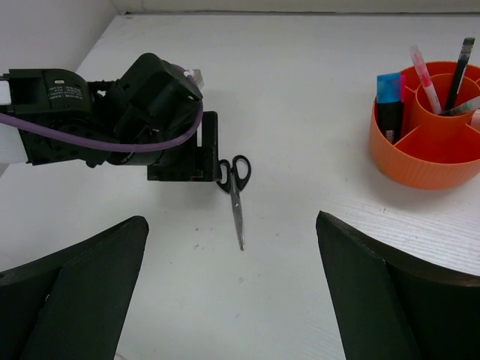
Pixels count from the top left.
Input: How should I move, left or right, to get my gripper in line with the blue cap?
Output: right
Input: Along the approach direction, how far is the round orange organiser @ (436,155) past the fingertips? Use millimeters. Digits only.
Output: 174
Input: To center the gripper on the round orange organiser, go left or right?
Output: right
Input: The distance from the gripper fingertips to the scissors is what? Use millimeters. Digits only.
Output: 331
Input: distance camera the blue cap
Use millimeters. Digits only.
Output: 348
